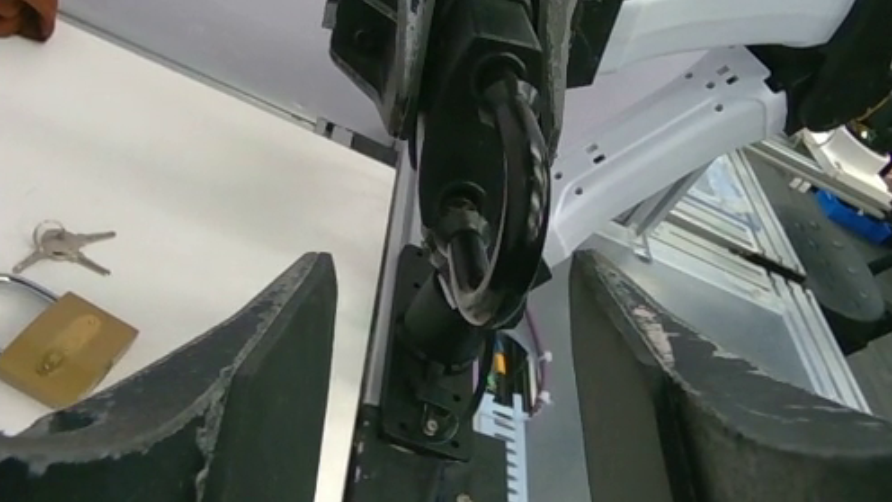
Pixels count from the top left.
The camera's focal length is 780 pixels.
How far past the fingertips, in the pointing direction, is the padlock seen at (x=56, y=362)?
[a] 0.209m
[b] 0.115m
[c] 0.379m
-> b
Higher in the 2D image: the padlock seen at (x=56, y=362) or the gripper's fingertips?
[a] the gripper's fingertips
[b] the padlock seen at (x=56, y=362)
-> a
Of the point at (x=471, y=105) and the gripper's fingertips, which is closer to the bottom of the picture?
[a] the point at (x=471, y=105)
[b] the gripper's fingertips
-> b
